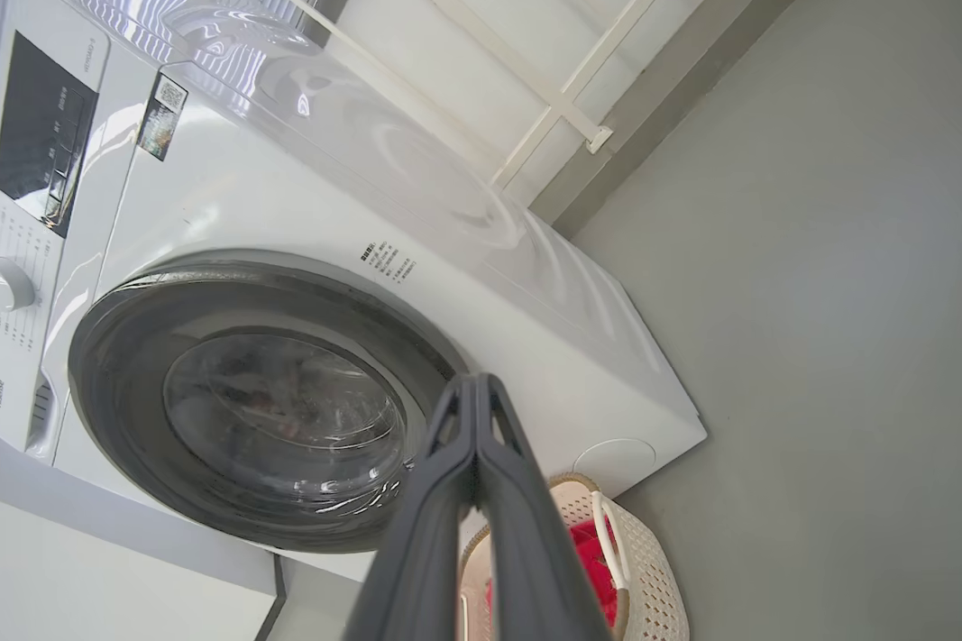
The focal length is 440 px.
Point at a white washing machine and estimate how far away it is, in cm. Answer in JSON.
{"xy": [258, 263], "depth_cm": 41.0}
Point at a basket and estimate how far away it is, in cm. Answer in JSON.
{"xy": [651, 610], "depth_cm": 45.1}
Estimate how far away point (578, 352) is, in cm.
48.3
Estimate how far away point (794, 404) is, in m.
0.542
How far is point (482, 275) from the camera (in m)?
0.466
